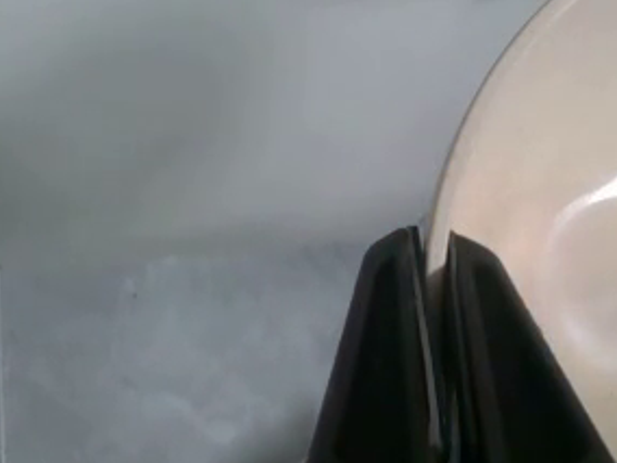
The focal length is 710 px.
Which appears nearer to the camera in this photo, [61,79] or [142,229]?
[61,79]

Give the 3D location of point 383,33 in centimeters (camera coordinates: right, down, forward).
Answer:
(4.2, -10.6, 39.0)

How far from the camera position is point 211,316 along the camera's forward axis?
81.4 cm

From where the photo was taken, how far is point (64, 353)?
2.550ft

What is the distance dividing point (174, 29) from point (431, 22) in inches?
5.25

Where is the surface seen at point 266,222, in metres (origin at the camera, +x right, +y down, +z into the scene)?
(-0.038, -0.007, 0.684)

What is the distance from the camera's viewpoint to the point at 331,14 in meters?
0.368

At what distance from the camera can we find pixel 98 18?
13.89 inches

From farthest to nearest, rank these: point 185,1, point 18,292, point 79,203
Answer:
point 18,292
point 79,203
point 185,1

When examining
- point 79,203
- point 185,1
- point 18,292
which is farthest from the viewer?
point 18,292

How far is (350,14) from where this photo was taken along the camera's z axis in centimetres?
37.0

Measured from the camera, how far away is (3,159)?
1.560 feet

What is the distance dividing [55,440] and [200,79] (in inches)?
19.49

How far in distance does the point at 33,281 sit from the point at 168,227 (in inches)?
9.21

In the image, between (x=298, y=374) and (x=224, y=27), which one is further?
(x=298, y=374)

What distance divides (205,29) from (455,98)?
0.599ft

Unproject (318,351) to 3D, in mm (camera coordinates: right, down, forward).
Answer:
(13, 139, 816)

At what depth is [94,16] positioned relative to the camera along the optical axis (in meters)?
0.351

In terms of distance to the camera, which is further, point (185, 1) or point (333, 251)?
point (333, 251)

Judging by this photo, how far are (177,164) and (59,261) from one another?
23.5cm

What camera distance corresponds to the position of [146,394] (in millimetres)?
777

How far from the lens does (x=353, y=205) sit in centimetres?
66.4

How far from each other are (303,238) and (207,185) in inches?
7.85
